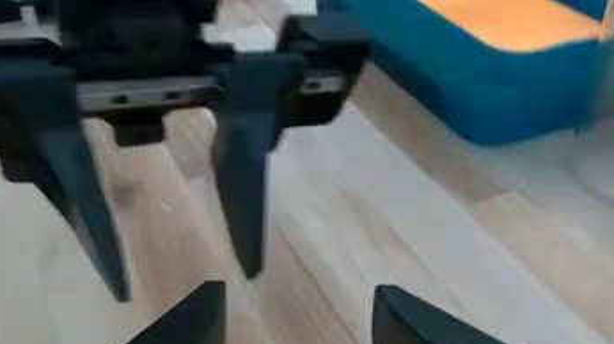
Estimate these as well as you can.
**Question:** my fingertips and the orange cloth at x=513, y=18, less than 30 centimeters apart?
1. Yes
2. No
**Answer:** 2

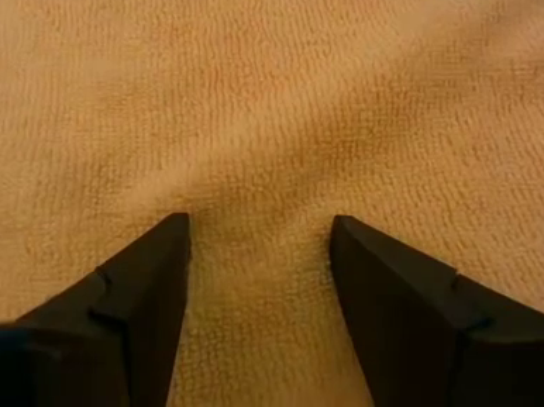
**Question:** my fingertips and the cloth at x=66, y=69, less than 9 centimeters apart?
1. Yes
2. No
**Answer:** 1

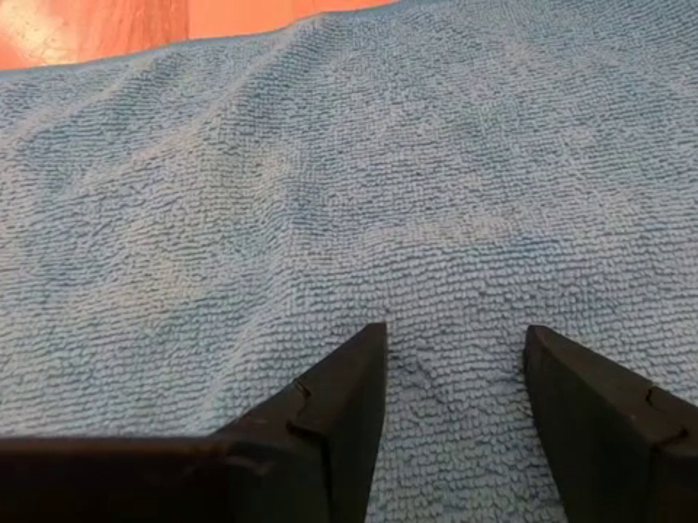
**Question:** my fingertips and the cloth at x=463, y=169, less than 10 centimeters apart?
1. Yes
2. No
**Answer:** 1

